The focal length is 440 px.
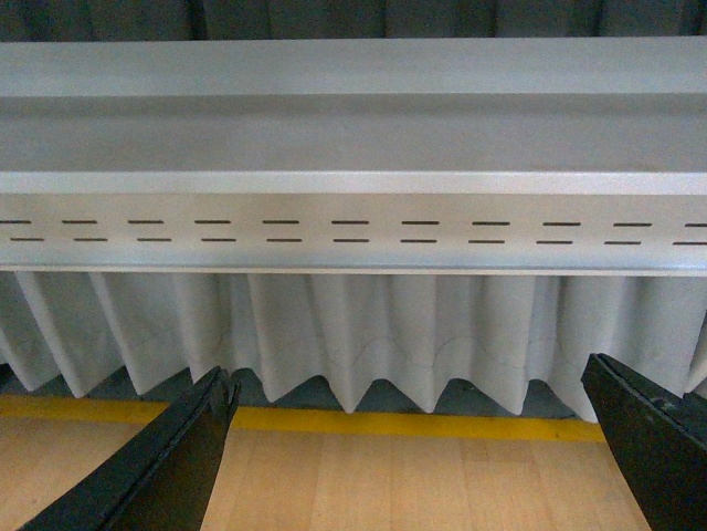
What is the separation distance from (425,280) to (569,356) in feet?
0.870

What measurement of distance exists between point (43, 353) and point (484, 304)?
2.646 ft

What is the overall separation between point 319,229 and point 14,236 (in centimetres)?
46.8

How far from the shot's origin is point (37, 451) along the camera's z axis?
2.545 feet

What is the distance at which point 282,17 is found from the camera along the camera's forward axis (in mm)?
513

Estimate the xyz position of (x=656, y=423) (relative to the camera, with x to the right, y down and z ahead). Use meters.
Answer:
(0.054, 0.027, 0.077)

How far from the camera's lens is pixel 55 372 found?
85.3cm

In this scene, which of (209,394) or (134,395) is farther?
(134,395)

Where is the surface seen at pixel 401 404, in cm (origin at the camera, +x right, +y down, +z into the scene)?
(9.0, 25.2, 83.2)

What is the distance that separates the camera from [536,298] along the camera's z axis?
722mm

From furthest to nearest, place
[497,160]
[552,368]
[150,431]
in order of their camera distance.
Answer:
[552,368]
[497,160]
[150,431]

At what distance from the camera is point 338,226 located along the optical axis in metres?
0.622

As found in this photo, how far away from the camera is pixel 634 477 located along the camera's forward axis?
0.084 meters

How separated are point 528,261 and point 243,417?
1.882 ft

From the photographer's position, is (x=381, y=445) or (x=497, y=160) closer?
(x=497, y=160)

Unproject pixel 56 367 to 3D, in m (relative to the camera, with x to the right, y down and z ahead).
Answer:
(-0.584, 0.191, 0.857)

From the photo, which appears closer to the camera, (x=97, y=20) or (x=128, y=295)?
(x=97, y=20)

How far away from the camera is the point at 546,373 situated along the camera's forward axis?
2.508ft

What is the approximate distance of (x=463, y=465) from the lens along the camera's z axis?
74.2 cm

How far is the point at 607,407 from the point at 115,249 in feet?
2.323

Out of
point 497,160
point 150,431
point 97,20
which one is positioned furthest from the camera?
point 97,20

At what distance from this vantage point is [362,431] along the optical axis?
0.793m

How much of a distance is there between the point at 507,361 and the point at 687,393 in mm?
289
